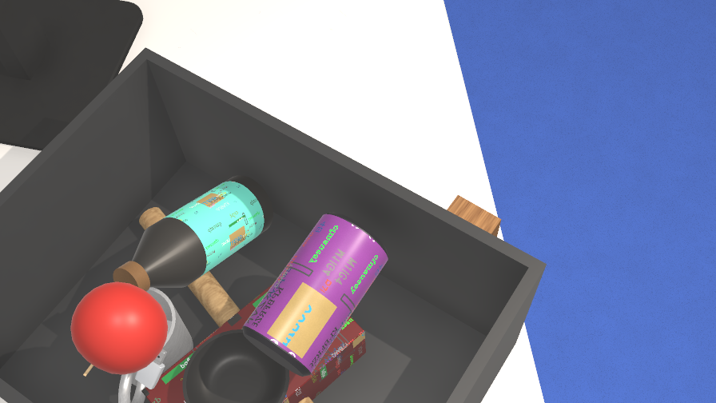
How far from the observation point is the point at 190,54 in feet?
3.123

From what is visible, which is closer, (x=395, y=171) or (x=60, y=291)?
(x=60, y=291)

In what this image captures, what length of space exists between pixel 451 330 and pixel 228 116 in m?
0.286

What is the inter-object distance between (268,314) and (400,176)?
0.916ft

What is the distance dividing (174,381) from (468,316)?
26.8 centimetres

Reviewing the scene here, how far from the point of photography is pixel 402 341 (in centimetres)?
76.5

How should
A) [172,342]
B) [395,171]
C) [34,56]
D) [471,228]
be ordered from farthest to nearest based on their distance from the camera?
[34,56] > [395,171] > [172,342] > [471,228]

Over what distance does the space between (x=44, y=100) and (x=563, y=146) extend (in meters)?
1.323

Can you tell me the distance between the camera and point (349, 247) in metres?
0.648

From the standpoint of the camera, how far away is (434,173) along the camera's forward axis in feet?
2.823

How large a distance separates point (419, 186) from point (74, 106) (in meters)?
0.392

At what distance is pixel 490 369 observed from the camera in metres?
0.639

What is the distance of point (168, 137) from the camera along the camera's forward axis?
82.2 centimetres

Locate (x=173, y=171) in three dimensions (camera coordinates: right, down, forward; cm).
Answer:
(-19.4, -3.2, 86.2)

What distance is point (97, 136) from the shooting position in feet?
2.367

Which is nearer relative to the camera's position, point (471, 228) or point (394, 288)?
point (471, 228)

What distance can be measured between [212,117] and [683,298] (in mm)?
1318

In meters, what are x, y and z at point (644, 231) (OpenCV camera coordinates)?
(0.636, 0.067, 1.818)

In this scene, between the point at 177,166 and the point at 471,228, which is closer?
the point at 471,228

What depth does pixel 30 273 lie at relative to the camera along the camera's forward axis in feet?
2.407

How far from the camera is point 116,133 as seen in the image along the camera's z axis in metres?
0.743

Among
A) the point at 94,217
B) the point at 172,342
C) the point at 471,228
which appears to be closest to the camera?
the point at 471,228

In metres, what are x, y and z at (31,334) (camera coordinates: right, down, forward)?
(-0.311, 0.127, 0.780)
